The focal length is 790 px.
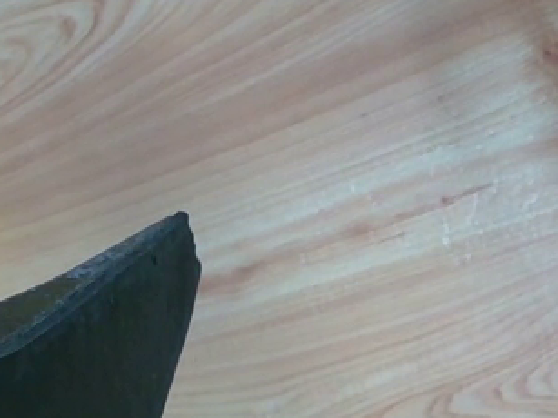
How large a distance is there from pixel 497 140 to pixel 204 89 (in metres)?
0.118

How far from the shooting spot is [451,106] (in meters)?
0.281

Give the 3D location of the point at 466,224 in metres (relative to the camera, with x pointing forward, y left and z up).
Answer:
(0.292, -0.071, -0.006)

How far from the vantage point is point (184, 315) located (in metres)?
0.151

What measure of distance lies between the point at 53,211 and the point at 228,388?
0.355 ft

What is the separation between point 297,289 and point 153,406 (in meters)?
0.197

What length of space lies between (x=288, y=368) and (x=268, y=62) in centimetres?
12.9

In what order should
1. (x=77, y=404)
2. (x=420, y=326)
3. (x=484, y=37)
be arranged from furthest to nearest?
1. (x=420, y=326)
2. (x=484, y=37)
3. (x=77, y=404)

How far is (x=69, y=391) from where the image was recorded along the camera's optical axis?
10.5cm

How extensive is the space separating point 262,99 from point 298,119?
0.054 feet

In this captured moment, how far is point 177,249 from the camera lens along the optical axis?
14.3 cm

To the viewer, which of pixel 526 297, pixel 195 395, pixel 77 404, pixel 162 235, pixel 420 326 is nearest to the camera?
pixel 77 404

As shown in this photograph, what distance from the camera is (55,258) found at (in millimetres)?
375

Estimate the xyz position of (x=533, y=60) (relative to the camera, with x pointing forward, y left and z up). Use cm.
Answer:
(26.4, -8.9, 5.2)

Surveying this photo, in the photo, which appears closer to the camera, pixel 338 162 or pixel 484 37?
pixel 484 37

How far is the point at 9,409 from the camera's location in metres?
0.090

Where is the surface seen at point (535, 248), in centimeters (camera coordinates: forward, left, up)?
(28.4, -9.5, -1.5)

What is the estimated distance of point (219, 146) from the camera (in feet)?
1.065

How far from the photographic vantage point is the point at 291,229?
12.71 inches

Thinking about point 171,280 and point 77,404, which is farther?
point 171,280

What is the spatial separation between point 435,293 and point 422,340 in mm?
22

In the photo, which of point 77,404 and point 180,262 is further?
point 180,262

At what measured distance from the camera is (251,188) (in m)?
0.324
